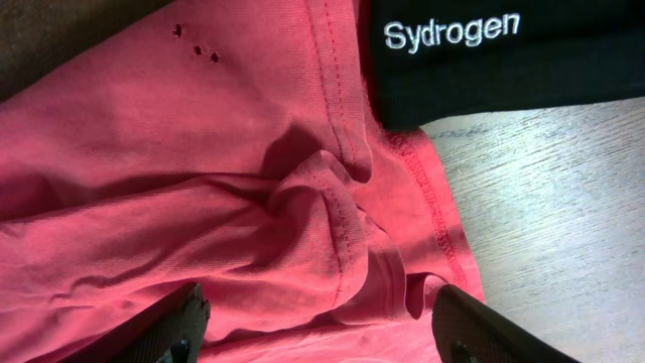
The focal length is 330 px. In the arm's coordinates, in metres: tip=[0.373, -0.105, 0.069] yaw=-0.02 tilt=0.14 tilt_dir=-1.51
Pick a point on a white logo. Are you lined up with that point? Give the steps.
White logo: pixel (480, 29)
Spot straight below the gripper: (318, 193)
Offset right in the picture ~ 0.059 m
Offset up in the picture ~ 0.062 m
Picture right, in the arm's axes = (cos(yaw), sin(yaw)) = (cos(-0.02), sin(-0.02)) = (1.000, -0.020)
Picture up, in the arm's axes = (-sin(yaw), cos(yaw)) = (0.020, 1.000)
Move = offset right * picture right + offset up * picture up = 0.059 * (1.000, -0.020) + 0.062 * (0.020, 1.000) = (0.060, 0.061) m
Target = tip + move = (0.373, -0.105) + (0.060, 0.061) = (0.433, -0.044) m
Length of the move = sqrt(0.060**2 + 0.061**2) = 0.086 m
Lined up (within 0.02 m)? 0.086 >= 0.02, so no
